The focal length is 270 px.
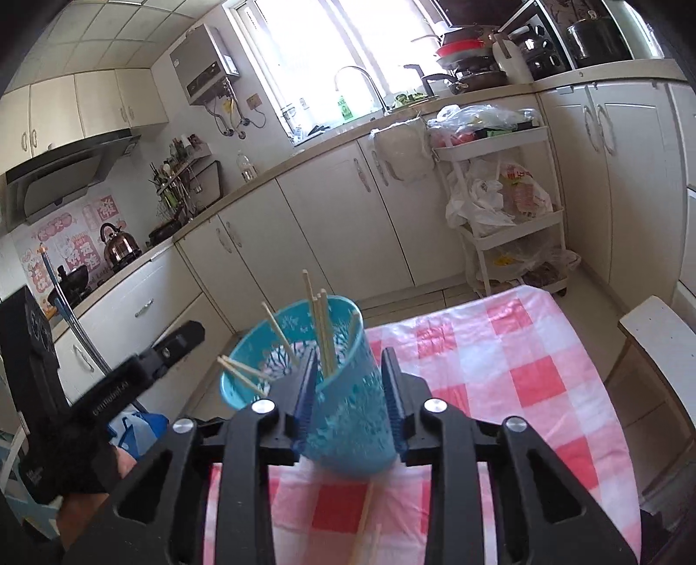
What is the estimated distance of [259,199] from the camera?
107.5 centimetres

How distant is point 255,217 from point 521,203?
1.091 m

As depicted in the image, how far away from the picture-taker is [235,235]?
3.915 ft

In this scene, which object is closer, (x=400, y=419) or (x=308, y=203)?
(x=400, y=419)

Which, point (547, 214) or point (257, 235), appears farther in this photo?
point (257, 235)

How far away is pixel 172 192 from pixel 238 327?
43.26 inches

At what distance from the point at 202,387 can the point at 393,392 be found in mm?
1481

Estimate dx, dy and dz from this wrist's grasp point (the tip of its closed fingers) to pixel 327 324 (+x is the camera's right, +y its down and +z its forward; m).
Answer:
(-0.022, -0.005, 0.117)

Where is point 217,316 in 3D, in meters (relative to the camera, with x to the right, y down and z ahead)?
(-0.797, 0.153, 1.466)

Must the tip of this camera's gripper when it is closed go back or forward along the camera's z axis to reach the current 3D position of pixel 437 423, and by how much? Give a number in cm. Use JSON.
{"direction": "back", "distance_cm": 6.4}

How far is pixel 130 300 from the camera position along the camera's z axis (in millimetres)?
943

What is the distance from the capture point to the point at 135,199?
1.444m

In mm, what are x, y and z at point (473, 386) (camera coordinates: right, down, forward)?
(141, 108, 268)

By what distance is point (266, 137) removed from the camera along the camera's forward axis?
55.06 inches

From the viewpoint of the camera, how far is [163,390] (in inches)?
38.72

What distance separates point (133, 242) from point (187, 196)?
50.6 cm

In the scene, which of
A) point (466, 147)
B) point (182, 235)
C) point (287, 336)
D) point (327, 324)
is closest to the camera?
point (327, 324)

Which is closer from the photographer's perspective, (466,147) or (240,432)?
(240,432)

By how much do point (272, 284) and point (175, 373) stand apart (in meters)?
0.696

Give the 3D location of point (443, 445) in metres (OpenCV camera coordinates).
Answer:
(0.023, 0.038, 0.056)

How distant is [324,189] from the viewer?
1009mm

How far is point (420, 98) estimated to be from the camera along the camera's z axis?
0.833 meters

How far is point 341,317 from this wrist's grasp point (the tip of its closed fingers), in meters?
0.109

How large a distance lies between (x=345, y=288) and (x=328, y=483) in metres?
1.040

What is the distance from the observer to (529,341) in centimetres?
27.3

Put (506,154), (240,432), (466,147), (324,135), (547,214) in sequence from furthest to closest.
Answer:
(324,135) > (506,154) > (547,214) > (466,147) > (240,432)

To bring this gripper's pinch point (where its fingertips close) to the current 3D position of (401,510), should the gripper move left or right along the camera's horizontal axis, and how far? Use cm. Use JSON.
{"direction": "right", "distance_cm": 4.7}
